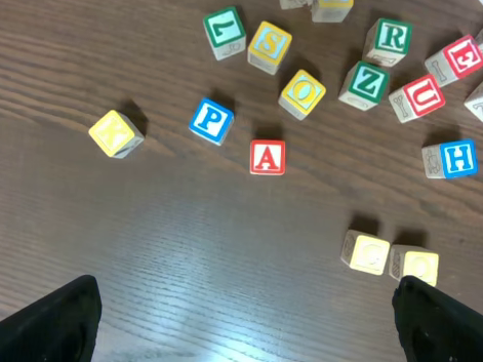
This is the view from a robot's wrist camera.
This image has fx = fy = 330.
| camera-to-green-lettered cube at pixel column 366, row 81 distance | 288mm |
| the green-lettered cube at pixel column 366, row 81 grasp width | 34mm |
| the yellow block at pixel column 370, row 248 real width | 29mm |
